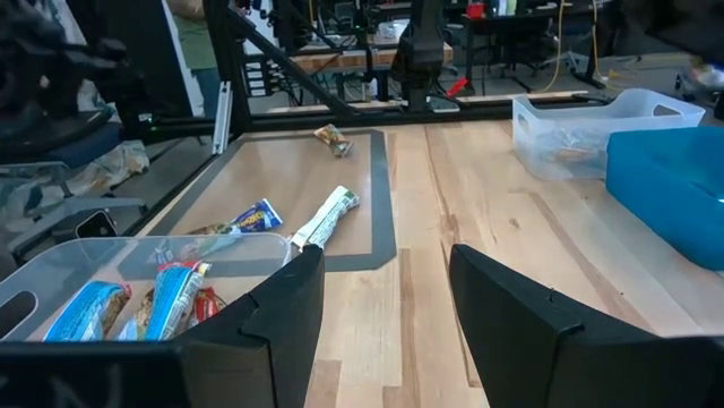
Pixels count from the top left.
How far are the tips of the gripper jaws from the teal bin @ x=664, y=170? Answer in a sentence.
The separation between the fingertips and the teal bin measures 0.369 m.
